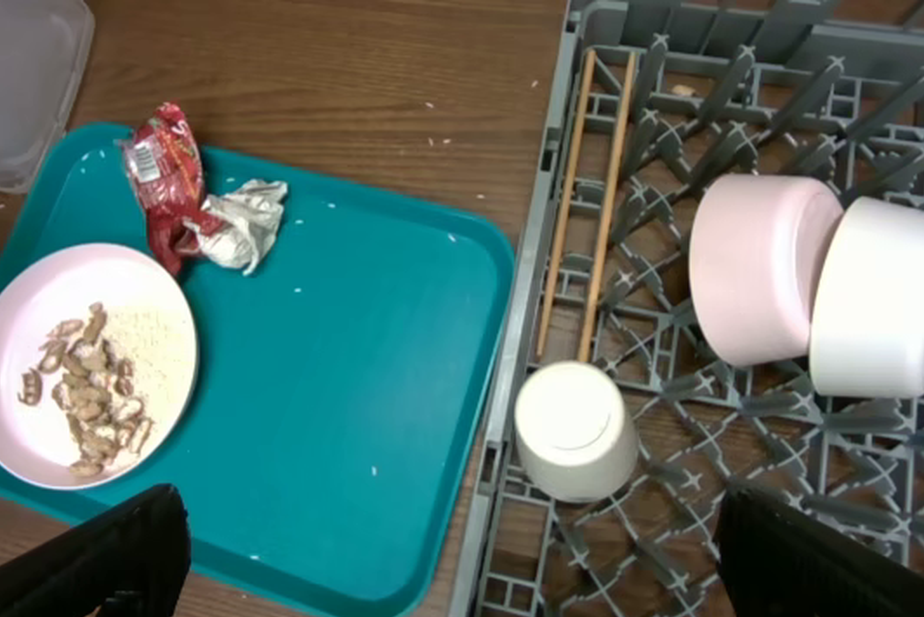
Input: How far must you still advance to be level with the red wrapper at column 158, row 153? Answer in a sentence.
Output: Only counting the approach direction, the red wrapper at column 158, row 153 is forward of the fingertip plane by 38.2 cm.
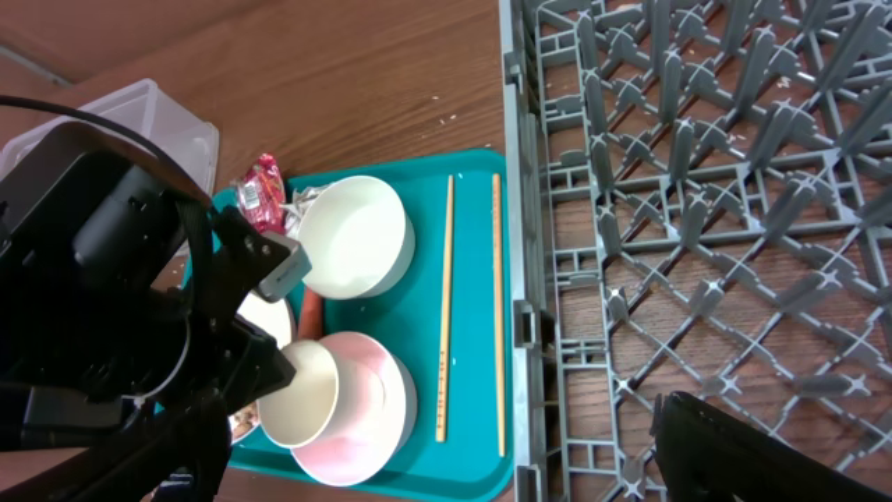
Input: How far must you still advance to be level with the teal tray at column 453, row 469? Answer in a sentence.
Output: Only counting the approach direction, the teal tray at column 453, row 469 is forward of the fingertip plane by 18.7 cm.
